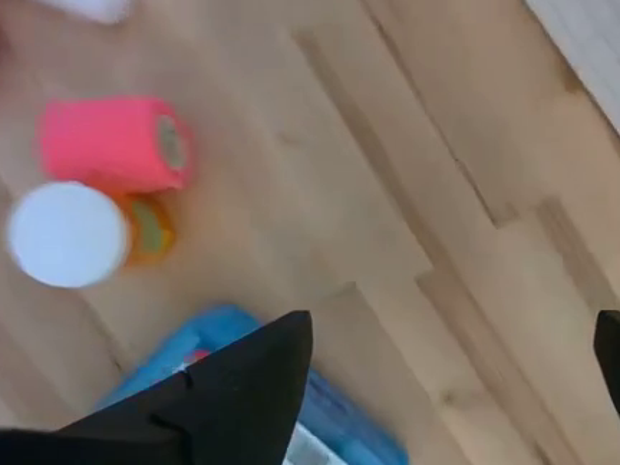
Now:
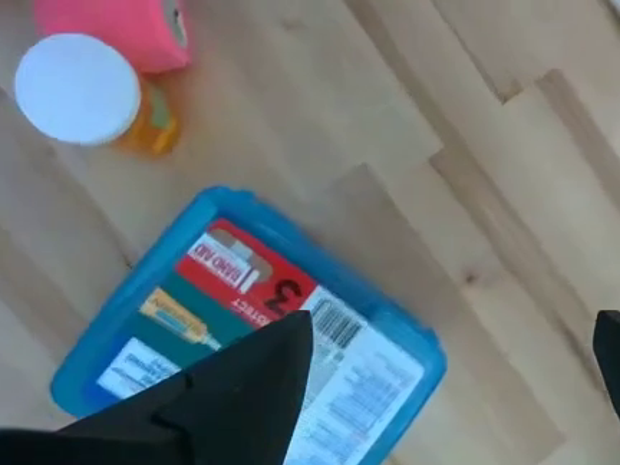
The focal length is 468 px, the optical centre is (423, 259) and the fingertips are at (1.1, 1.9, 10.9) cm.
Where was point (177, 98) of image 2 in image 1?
[172, 208]
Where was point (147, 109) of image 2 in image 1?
[136, 241]
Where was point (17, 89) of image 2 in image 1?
[15, 240]
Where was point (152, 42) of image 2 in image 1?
[146, 168]
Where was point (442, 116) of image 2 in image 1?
[433, 238]
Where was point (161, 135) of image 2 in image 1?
[153, 253]
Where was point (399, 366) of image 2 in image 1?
out of view
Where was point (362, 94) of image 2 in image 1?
[355, 211]
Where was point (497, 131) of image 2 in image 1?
[488, 254]
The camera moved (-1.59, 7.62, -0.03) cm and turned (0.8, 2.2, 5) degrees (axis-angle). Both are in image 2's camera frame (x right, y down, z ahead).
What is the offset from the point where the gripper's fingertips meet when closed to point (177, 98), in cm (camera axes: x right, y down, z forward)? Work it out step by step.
Same point in image 1: (172, 208)
Lens distortion: small
Without the rotation = (172, 208) rotated by (-0.8, -2.2, -5) degrees = (145, 237)
Parallax in y = 237 - 98 = 139 px
Pixels from centre = 237 - 259 = -22 px
Depth = (focal length * move down - pixels from centre * move ahead) / parallax = (468 * 7.62 - (-22) * (-0.03)) / 139 = (3566.16 - 0.66) / 139 = 3565.5 / 139 = 25.7 cm
Right of the camera ≈ -13.7 cm
Down from the camera ≈ -8.9 cm
Offset = (right, down, depth) - fingertips = (-13.7, -8.9, 25.7) - (1.1, 1.9, 10.9) = (-14.8, -10.8, 14.8) cm
Between the fingers? no
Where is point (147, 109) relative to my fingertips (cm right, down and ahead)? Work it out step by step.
Same point in image 1: (136, 241)
Lens distortion: small
Without the rotation = (136, 241) rotated by (-0.8, -2.2, -5) degrees = (110, 274)
Parallax in y = 274 - 109 = 165 px
Pixels from centre = 274 - 259 = 15 px
Depth = (focal length * move down - pixels from centre * move ahead) / parallax = (468 * 7.62 - 15 * (-0.03)) / 165 = (3566.16 - (-0.45)) / 165 = 3566.61 / 165 = 21.6 cm
Right of the camera ≈ -12.9 cm
Down from the camera ≈ -7.0 cm
Offset = (right, down, depth) - fingertips = (-12.9, -7.0, 21.6) - (1.1, 1.9, 10.9) = (-14.0, -8.9, 10.7) cm
Between the fingers? no
